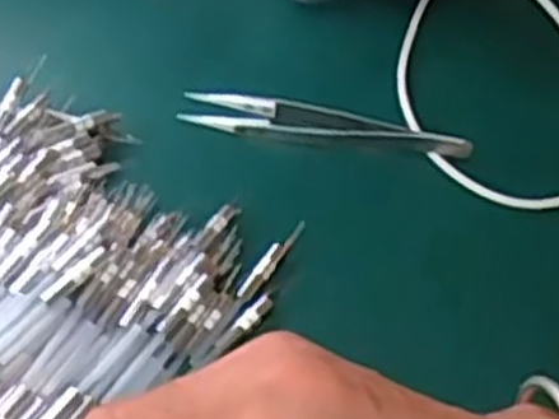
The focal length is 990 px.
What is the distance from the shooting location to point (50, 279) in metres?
0.356

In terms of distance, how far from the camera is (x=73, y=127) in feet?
1.362

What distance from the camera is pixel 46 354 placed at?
350 mm

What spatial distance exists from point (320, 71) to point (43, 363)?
206mm

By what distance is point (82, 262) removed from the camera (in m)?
0.358

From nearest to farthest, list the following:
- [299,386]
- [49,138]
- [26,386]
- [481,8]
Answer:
[299,386] → [26,386] → [49,138] → [481,8]

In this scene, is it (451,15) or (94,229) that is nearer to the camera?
(94,229)

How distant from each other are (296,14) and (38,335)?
0.215 metres

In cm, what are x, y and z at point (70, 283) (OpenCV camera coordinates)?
(-7.4, 2.6, 35.5)

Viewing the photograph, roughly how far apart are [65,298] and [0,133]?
0.091 metres

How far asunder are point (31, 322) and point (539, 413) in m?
0.176

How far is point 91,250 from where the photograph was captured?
36.2 centimetres

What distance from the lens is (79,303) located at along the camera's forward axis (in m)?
0.356

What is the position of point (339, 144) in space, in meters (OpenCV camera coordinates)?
(0.026, -0.028, 0.426)

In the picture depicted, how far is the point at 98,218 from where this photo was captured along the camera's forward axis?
0.378 m

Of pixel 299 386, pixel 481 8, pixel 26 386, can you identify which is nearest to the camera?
pixel 299 386

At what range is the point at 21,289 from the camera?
35.4cm

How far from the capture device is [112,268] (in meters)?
0.363

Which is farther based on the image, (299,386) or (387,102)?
(387,102)

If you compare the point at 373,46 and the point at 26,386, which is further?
the point at 373,46

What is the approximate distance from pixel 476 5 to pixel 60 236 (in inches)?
8.90

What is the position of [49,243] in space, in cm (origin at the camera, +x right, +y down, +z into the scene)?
(-8.4, 1.3, 36.4)

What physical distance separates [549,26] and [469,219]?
0.103 metres
